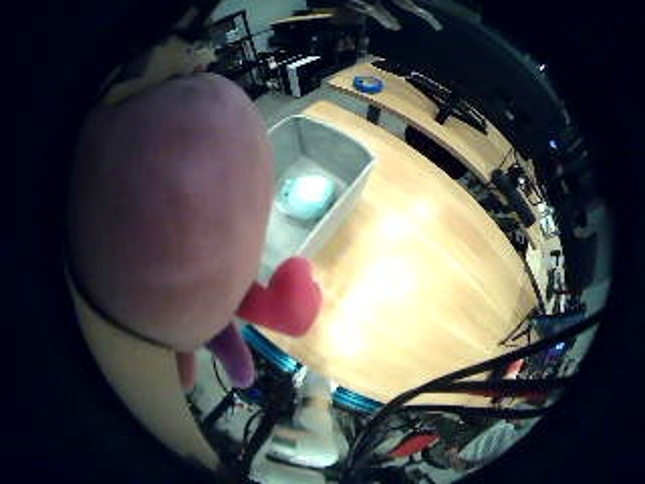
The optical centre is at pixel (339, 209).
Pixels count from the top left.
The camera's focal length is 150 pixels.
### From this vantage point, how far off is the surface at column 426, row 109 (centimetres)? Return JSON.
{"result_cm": 44.7}

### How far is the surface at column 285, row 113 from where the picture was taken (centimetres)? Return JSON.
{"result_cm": 147.0}

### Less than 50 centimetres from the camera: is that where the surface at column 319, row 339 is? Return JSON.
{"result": true}

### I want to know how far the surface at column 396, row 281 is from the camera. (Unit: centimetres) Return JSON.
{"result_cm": 36.5}

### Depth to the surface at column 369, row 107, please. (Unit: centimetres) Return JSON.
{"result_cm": 81.9}

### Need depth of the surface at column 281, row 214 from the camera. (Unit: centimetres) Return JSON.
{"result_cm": 37.5}

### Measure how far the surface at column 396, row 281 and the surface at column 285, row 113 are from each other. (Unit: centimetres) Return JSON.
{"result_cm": 196.5}

